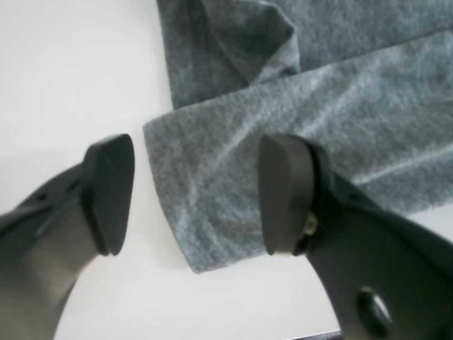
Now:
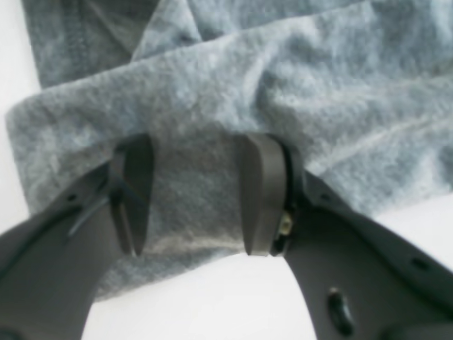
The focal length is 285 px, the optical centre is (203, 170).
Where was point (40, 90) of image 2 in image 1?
[174, 109]
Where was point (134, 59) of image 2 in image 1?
[253, 84]
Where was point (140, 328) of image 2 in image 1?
[237, 292]
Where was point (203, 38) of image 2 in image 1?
[305, 68]
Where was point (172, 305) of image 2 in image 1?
[264, 274]
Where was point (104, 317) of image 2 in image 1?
[209, 283]
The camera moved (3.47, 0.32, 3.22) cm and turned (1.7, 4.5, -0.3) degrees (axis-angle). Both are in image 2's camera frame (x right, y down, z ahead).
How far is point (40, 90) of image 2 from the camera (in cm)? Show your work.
In image 1: (174, 109)
Lens distortion: small
Without the rotation = (174, 109) rotated by (-1.7, -4.5, 0.3) degrees = (152, 117)
Disparity in x = 152 - 40 = 112 px
Pixels from centre = 152 - 203 = -51 px
Depth = (focal length * move right - pixels from centre * move ahead) / disparity = (285 * 3.47 - (-51) * 3.22) / 112 = (988.95 - (-164.22)) / 112 = 1153.17 / 112 = 10.3 cm
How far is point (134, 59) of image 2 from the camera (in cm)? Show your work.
In image 1: (253, 84)
Lens distortion: small
Without the rotation = (253, 84) rotated by (-1.7, -4.5, 0.3) degrees = (230, 94)
Disparity in x = 230 - 134 = 96 px
Pixels from centre = 230 - 203 = 27 px
Depth = (focal length * move right - pixels from centre * move ahead) / disparity = (285 * 3.47 - 27 * 3.22) / 96 = (988.95 - 86.94) / 96 = 902.01 / 96 = 9.4 cm
